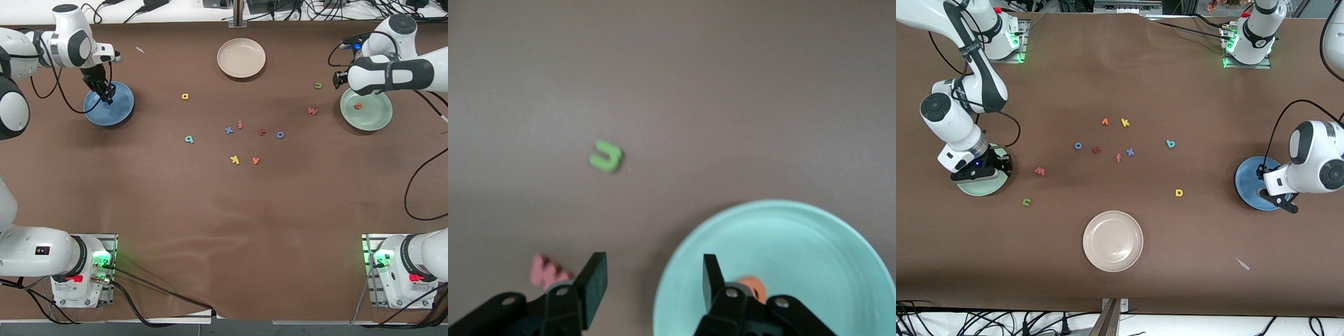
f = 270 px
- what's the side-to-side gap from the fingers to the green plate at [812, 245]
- 13.2 cm to the right
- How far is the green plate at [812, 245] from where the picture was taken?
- 23.3 cm
